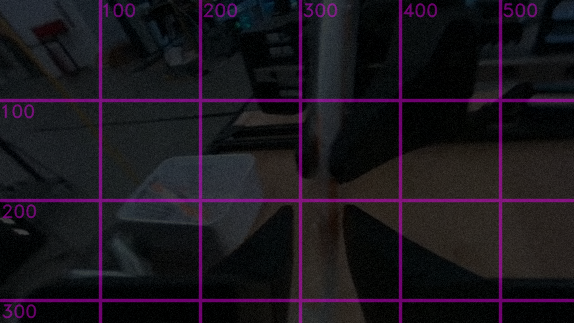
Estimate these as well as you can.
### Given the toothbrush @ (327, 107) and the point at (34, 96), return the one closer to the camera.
Closer: the toothbrush @ (327, 107)

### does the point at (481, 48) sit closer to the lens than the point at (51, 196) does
yes

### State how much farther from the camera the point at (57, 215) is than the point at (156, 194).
The gap is 5.8 ft.

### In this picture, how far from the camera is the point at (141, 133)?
The depth is 10.3 ft.

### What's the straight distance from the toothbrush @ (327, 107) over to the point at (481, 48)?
Around 0.3 ft, point to point.

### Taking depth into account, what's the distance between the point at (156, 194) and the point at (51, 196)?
The distance is about 9.1 ft.

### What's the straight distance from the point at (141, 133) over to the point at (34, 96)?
About 12.8 ft apart.

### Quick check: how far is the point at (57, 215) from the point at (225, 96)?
6.3 ft or so.

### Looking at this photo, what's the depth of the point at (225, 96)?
Roughly 10.9 ft.

